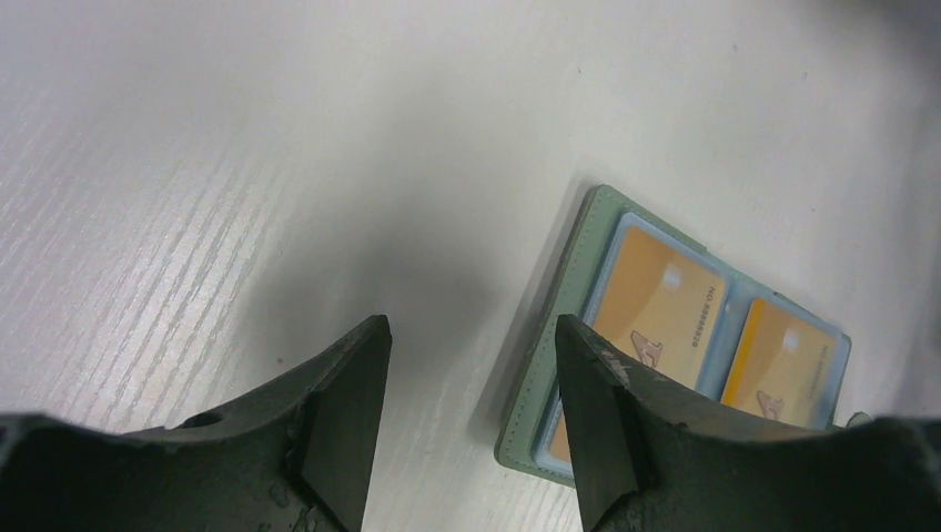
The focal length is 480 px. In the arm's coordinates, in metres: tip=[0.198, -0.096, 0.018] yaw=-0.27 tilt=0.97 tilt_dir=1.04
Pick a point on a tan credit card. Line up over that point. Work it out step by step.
Tan credit card: at (665, 293)
Going straight down, the gripper lands at: (459, 324)
Gap right in the picture ≈ 0.076 m
Gap up in the picture ≈ 0.009 m
Picture right, in the arm's axes = (cos(yaw), sin(yaw)) = (cos(-0.27), sin(-0.27)) = (0.964, -0.267)
Picture up, in the arm's axes = (-sin(yaw), cos(yaw)) = (0.267, 0.964)
Move = gap right × picture right + gap up × picture up = 0.076 × (0.964, -0.267) + 0.009 × (0.267, 0.964) = (0.076, -0.012) m
Target = tip + move = (0.198, -0.096) + (0.076, -0.012) = (0.274, -0.108) m
Distance to move = √(0.076² + (-0.012)²) = 0.077 m
Lined up before moving (within 0.02 m)? 0.077 ≥ 0.02, so no
